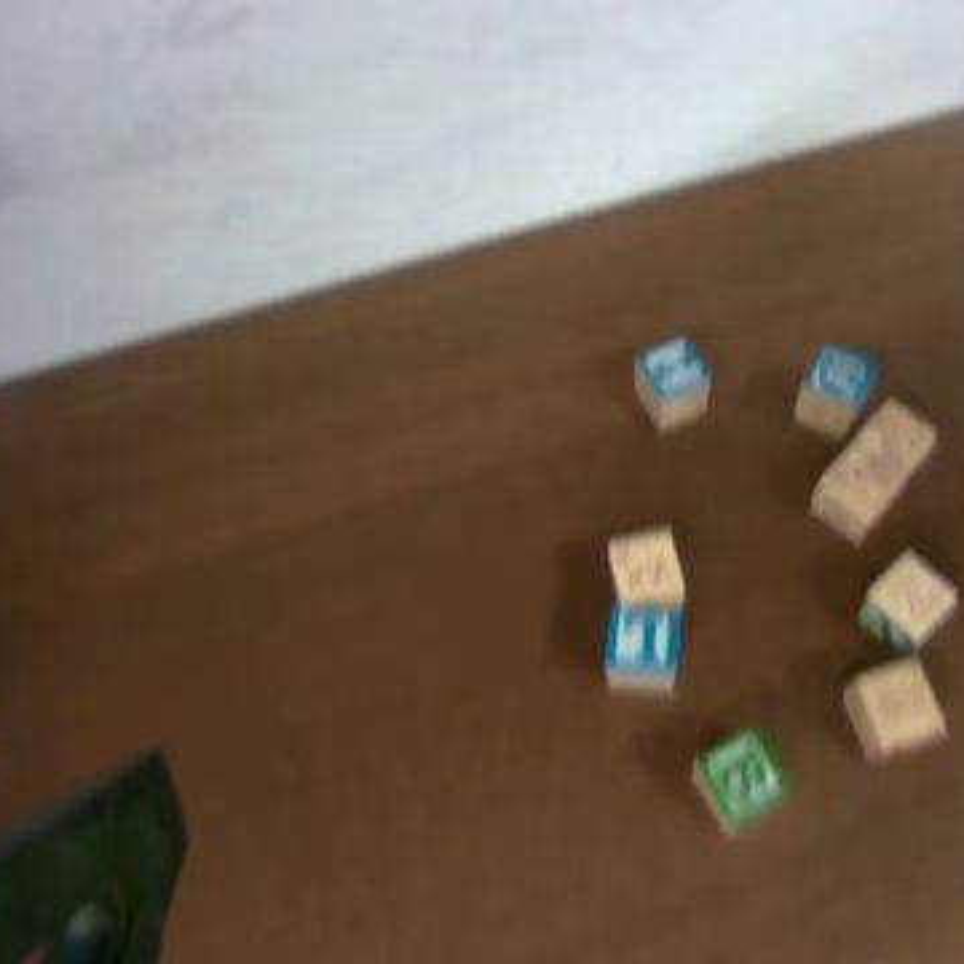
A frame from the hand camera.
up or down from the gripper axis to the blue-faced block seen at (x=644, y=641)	down
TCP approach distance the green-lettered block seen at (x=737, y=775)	20.2cm
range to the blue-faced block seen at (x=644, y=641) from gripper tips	29.6cm
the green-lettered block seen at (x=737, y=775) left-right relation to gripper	right
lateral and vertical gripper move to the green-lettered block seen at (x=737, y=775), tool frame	5.2cm right, 19.7cm down
